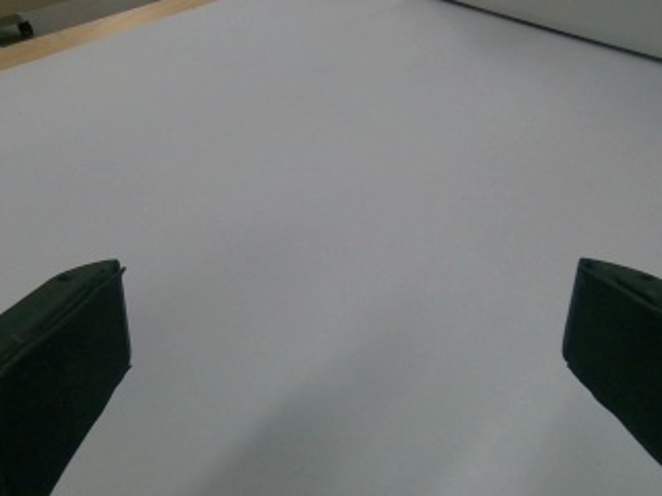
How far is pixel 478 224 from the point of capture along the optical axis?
0.705 feet

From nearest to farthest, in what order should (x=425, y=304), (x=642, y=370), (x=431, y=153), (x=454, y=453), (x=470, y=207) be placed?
(x=642, y=370) → (x=454, y=453) → (x=425, y=304) → (x=470, y=207) → (x=431, y=153)

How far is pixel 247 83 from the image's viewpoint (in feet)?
0.98

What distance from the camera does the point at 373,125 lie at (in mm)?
269

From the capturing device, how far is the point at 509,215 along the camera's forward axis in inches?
8.63

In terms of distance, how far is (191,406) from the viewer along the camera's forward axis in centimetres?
14.8

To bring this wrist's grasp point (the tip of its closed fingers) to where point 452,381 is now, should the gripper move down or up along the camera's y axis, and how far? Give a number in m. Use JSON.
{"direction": "down", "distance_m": 0.039}

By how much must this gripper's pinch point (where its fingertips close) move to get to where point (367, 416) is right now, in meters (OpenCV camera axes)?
(0.011, 0.048, 0.035)

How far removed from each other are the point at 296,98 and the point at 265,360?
0.19 metres

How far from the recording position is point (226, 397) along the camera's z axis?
0.494ft

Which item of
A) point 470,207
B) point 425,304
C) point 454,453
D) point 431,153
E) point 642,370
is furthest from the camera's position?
point 431,153

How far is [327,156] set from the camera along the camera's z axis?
0.25 meters

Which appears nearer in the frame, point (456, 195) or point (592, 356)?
point (592, 356)

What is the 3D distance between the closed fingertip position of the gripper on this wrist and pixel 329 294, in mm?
70

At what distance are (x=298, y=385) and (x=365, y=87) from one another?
213 millimetres

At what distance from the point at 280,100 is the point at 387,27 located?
0.14 meters

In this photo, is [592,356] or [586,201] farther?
[586,201]

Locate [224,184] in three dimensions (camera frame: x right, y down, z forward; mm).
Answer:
(-55, -32, 228)

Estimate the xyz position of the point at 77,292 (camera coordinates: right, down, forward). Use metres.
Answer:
(-0.043, 0.008, 0.073)

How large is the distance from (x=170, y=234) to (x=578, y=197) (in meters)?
0.20

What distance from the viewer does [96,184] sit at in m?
0.22

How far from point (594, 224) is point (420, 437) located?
13.8 centimetres

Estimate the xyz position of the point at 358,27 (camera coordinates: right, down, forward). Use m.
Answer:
(0.022, -0.178, 0.364)

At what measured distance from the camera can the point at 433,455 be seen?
0.466 ft

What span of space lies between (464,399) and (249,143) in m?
0.17

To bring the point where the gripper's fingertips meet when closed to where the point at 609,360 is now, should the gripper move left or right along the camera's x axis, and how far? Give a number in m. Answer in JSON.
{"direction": "right", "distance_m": 0.048}

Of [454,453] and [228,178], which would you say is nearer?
[454,453]
